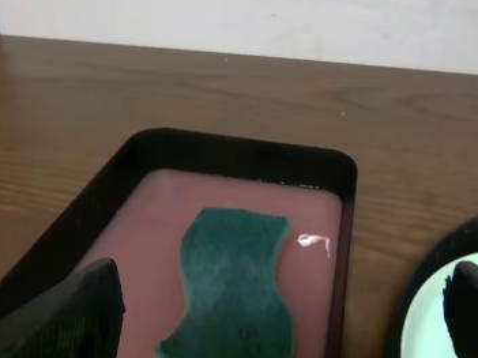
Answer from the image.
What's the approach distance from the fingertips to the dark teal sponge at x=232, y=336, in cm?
Approx. 8.7 centimeters
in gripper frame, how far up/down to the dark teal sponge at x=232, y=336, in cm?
Down by 12.6 centimeters
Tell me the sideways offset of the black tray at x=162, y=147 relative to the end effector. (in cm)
Left by 10.5 centimeters
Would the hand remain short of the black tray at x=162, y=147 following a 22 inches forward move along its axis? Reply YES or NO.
NO
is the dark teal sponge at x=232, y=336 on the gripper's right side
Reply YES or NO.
NO
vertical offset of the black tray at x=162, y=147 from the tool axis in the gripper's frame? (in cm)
Down by 11.1 centimeters
